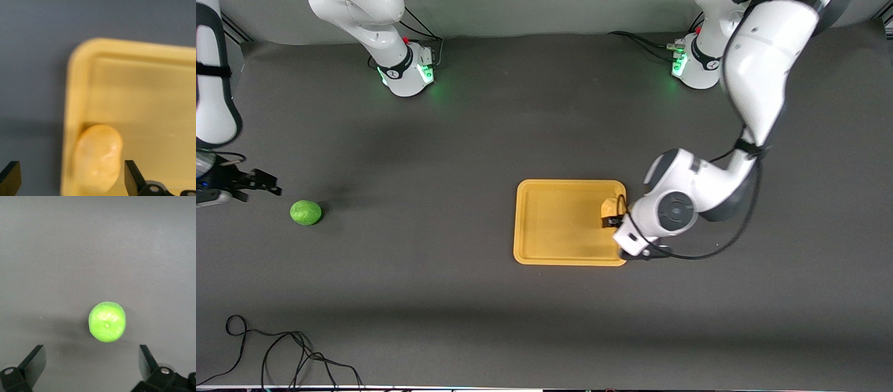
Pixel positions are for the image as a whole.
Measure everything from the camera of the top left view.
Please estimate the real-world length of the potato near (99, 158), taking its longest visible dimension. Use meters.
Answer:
0.098 m.
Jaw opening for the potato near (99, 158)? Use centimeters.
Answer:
6.6 cm.
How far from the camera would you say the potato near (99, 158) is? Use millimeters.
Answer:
234 mm.
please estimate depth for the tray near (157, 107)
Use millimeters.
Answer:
261 mm.
